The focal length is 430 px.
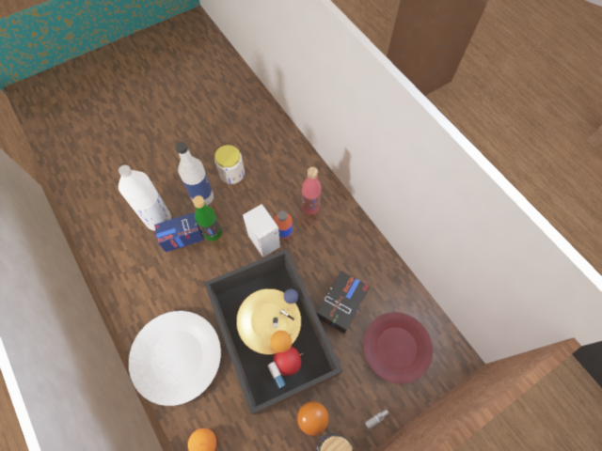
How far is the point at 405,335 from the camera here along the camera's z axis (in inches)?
50.56

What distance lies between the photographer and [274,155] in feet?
5.099

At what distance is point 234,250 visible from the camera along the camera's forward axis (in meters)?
1.399

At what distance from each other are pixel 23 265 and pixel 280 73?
108.5 centimetres

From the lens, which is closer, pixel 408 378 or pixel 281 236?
pixel 408 378

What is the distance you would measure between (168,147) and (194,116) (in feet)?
0.522

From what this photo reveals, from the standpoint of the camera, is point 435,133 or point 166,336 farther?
point 166,336

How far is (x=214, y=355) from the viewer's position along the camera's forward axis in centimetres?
124.2

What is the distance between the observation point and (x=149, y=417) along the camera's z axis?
175.6 cm

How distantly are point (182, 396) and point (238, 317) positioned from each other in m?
0.272

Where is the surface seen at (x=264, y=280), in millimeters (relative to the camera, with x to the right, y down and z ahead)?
(-115, 175, 1354)

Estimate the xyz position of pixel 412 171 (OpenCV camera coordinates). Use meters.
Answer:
(0.278, -0.135, 1.063)

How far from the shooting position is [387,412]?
1.180 m

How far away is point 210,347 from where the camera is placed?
49.52 inches

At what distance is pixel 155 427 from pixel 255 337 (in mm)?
875

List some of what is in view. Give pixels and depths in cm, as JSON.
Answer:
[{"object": "plate", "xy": [262, 318], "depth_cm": 122.8}, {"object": "bottle", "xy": [194, 175], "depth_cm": 129.2}, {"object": "jar", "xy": [229, 164], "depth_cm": 139.7}]

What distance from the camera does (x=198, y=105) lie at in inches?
64.82

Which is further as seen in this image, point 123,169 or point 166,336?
point 166,336
